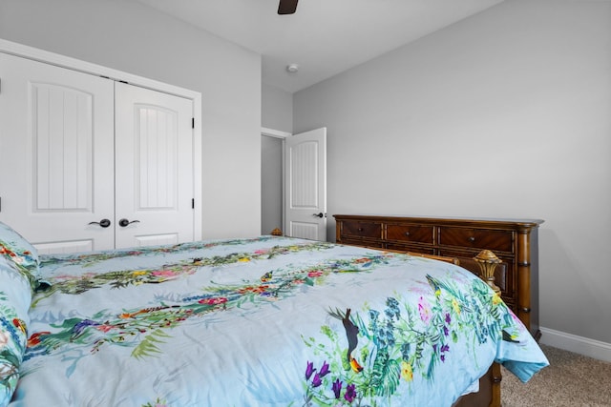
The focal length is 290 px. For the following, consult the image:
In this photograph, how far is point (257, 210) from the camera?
11.0ft

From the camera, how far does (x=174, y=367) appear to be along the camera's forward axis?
0.48m

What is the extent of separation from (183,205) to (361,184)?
80.3 inches

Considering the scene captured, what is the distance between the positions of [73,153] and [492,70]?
3.53 meters

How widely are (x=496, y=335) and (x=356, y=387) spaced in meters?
0.72

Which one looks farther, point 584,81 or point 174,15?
point 174,15

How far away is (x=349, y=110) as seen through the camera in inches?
147

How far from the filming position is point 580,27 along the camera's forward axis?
2137 millimetres

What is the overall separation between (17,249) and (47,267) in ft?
1.22

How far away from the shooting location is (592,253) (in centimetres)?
209

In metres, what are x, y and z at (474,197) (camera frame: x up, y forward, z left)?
(0.05, 2.64, -1.54)

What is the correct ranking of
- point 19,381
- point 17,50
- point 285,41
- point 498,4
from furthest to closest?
1. point 285,41
2. point 498,4
3. point 17,50
4. point 19,381

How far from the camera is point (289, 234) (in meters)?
4.32

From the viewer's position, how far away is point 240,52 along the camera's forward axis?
320 cm

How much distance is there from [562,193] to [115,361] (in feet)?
9.42

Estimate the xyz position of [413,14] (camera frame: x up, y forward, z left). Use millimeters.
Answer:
(1741, 2668, -998)

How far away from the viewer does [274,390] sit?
528 millimetres

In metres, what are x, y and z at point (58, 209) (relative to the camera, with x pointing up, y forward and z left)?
(-0.04, 2.16, 1.84)

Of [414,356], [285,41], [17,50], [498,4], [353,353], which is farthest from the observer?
[285,41]

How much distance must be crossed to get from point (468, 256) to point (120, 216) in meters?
2.81

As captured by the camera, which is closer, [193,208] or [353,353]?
[353,353]

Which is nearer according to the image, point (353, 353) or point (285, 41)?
point (353, 353)

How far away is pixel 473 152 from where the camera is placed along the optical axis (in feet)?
8.72
